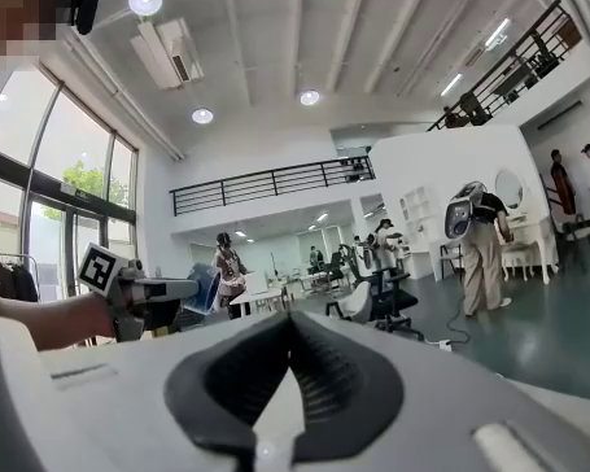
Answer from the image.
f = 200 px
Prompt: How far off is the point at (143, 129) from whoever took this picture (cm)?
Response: About 370.0cm from the camera.

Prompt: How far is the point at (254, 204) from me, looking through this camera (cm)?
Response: Looks like 539.2cm.

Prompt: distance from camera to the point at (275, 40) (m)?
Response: Close to 3.605m.

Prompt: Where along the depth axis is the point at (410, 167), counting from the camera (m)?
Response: Maybe 3.992m.

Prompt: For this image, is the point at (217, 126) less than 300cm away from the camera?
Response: no

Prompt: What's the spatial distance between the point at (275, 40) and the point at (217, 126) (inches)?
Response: Roughly 126.4in in a straight line.

